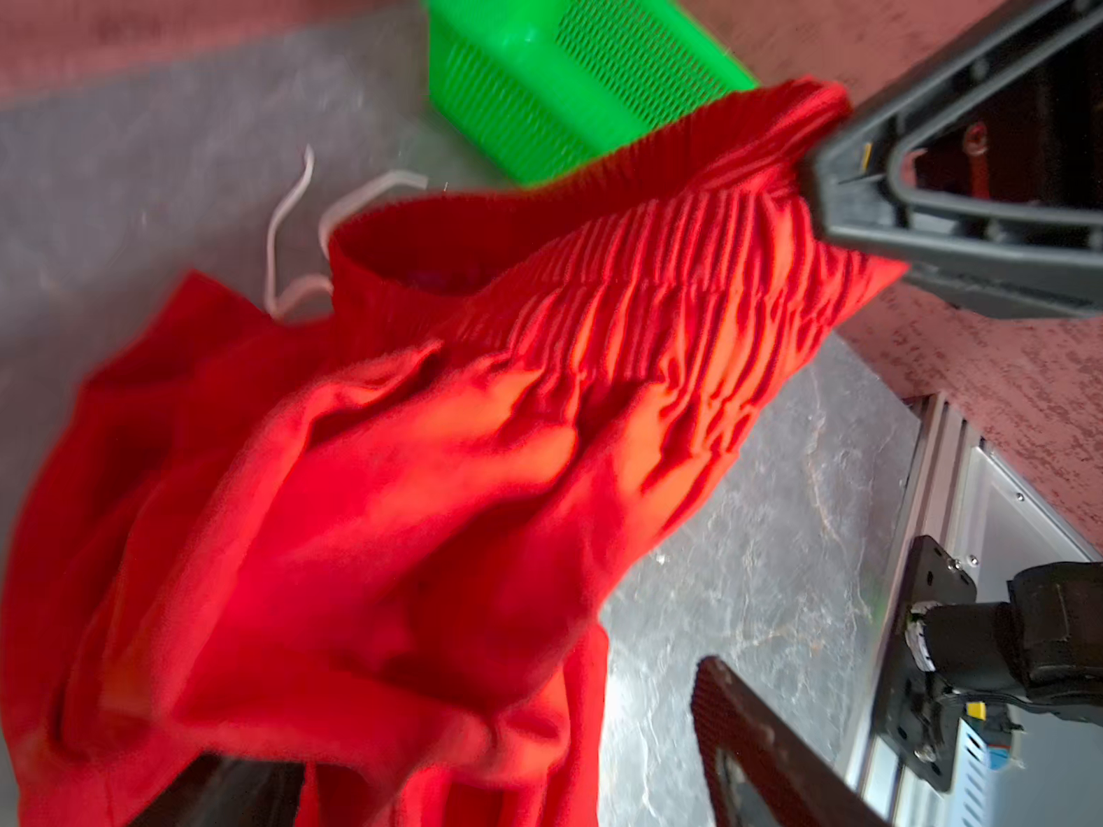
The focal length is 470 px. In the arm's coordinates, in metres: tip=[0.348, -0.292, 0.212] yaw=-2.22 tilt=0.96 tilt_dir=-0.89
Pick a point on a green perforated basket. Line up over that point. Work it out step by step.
Green perforated basket: at (505, 59)
Going straight down, the gripper lands at: (380, 675)
Error right in the picture: about 0.039 m
Error up in the picture: about 0.381 m
Picture right, in the arm's axes = (cos(yaw), sin(yaw)) = (cos(-2.22), sin(-2.22)) = (-0.605, -0.797)
Picture up, in the arm's axes = (-sin(yaw), cos(yaw)) = (0.797, -0.605)
Move = error right * picture right + error up * picture up = 0.039 * (-0.605, -0.797) + 0.381 * (0.797, -0.605) = (0.280, -0.262) m
New position = tip + move = (0.348, -0.292) + (0.280, -0.262) = (0.628, -0.554) m
Length of the move = sqrt(0.280^2 + (-0.262)^2) = 0.383 m
Lined up already (within 0.02 m)? 0.383 >= 0.02, so no
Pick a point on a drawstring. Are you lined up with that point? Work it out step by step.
Drawstring: at (309, 284)
Going straight down, the gripper lands at: (380, 675)
Error right in the picture: about -0.075 m
Error up in the picture: about 0.232 m
Picture right, in the arm's axes = (cos(yaw), sin(yaw)) = (cos(-2.22), sin(-2.22)) = (-0.605, -0.797)
Picture up, in the arm's axes = (-sin(yaw), cos(yaw)) = (0.797, -0.605)
Move = error right * picture right + error up * picture up = -0.075 * (-0.605, -0.797) + 0.232 * (0.797, -0.605) = (0.230, -0.081) m
New position = tip + move = (0.348, -0.292) + (0.230, -0.081) = (0.578, -0.373) m
Length of the move = sqrt(0.230^2 + (-0.081)^2) = 0.244 m
Lined up (within 0.02 m)? 0.244 >= 0.02, so no
